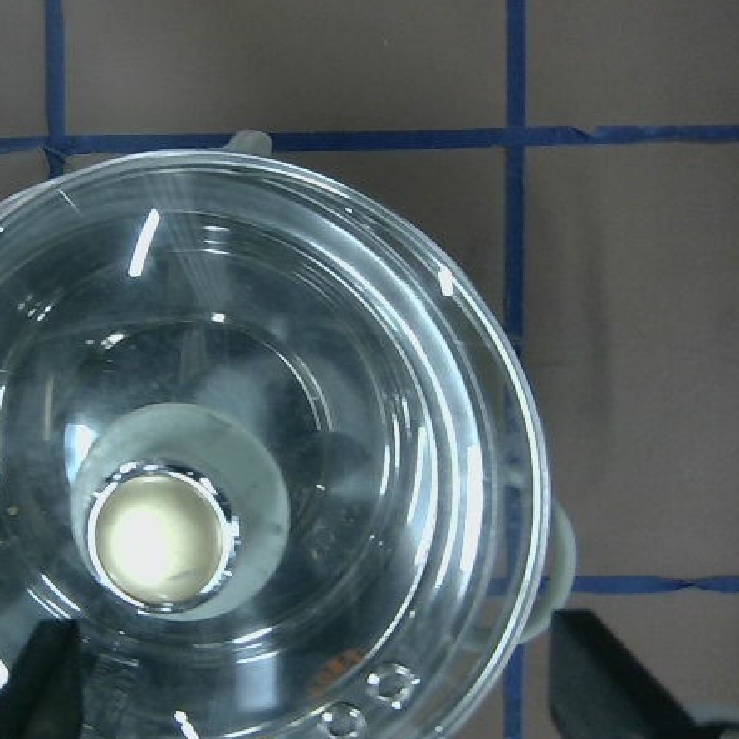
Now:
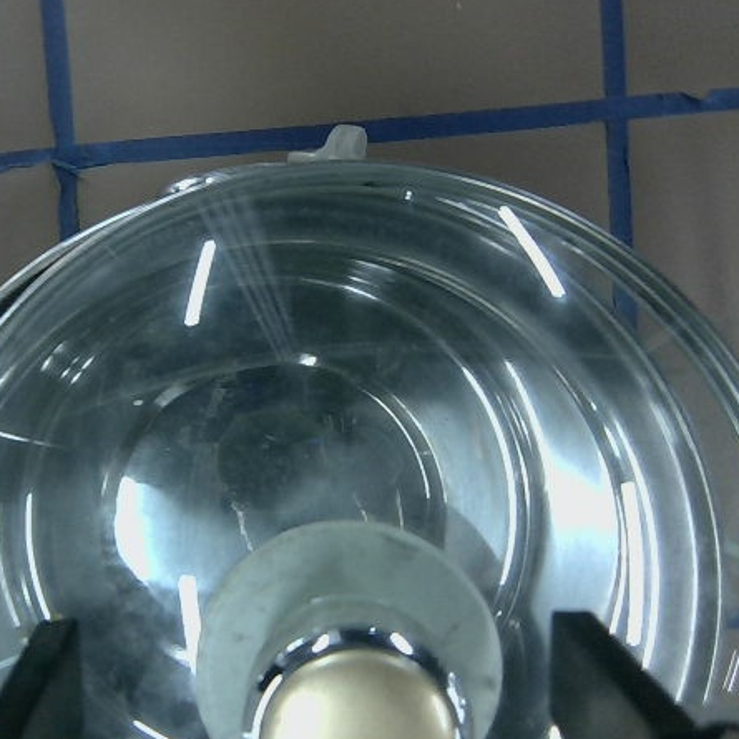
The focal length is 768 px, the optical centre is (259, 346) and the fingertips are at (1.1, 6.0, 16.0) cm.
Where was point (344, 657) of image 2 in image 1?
[165, 481]
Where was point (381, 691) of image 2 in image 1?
[186, 509]
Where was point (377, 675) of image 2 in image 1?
[185, 496]
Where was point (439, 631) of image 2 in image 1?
[242, 487]
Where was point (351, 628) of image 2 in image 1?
[174, 465]
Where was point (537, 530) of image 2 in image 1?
[402, 476]
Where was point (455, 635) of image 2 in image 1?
[254, 491]
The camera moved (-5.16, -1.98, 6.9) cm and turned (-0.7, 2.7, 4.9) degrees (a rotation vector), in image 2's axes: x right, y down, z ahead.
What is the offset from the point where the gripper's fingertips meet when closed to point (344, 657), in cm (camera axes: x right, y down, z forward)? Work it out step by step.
Same point in image 1: (165, 481)
Lens distortion: small
Corrected for the turn = (165, 481) rotated by (0.7, -2.7, -4.9) degrees = (140, 481)
Disparity in x = 140 − 344 = -204 px
Pixels from centre = 140 − 259 = -119 px
Depth = (focal length × move right − pixels from centre × move ahead) / disparity = (768 × (-5.16) − (-119) × 6.9) / (-204) = (-3962.88 − (-821.1)) / (-204) = -3141.78 / (-204) = 15.4 cm
Right of the camera = (x − centre x) × depth / focal length = (344 − 259) × 15.4 / 768 = 1.7 cm
Down from the camera = (y − centre y) × depth / focal length = (657 − 346) × 15.4 / 768 = 6.2 cm
From the fingertips = (right, down, depth) − fingertips = (1.7, 6.2, 15.4) − (1.1, 6.0, 16.0) = (0.6, 0.2, -0.6) cm
Between the fingers? yes
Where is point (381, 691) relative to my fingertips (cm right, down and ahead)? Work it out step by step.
Same point in image 1: (186, 509)
Lens distortion: small
Corrected for the turn = (186, 509) rotated by (0.7, -2.7, -4.9) degrees = (163, 507)
Disparity in x = 163 − 381 = -218 px
Pixels from centre = 163 − 259 = -96 px
Depth = (focal length × move right − pixels from centre × move ahead) / disparity = (768 × (-5.16) − (-96) × 6.9) / (-218) = (-3962.88 − (-662.4)) / (-218) = -3300.48 / (-218) = 15.1 cm
Right of the camera = (x − centre x) × depth / focal length = (381 − 259) × 15.1 / 768 = 2.4 cm
Down from the camera = (y − centre y) × depth / focal length = (691 − 346) × 15.1 / 768 = 6.8 cm
From the fingertips = (right, down, depth) − fingertips = (2.4, 6.8, 15.1) − (1.1, 6.0, 16.0) = (1.3, 0.8, -0.9) cm
Between the fingers? yes
